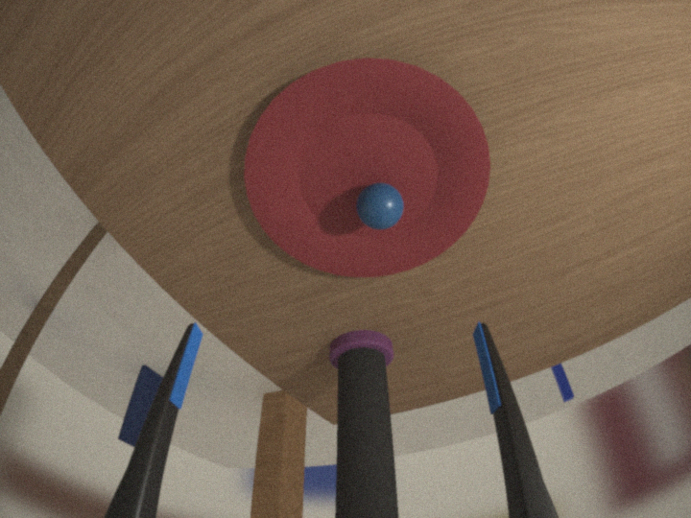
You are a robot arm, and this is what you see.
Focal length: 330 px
| camera range to the ball at (379,206) (cm) | 25.1 |
| sensor-to-plate at (361,147) distance (cm) | 25.6 |
| estimated depth of the spot at pixel (557,165) (cm) | 26.5 |
| the spot at pixel (487,78) distance to camera (cm) | 21.7 |
| viewer distance to the spot at pixel (631,43) (cm) | 17.1 |
| true distance the ball at (379,206) to the plate at (361,147) (cm) | 5.3 |
| which farther the spot at pixel (159,143) or the spot at pixel (234,301) | spot at pixel (234,301) |
| the spot at pixel (263,126) camera depth (cm) | 23.2 |
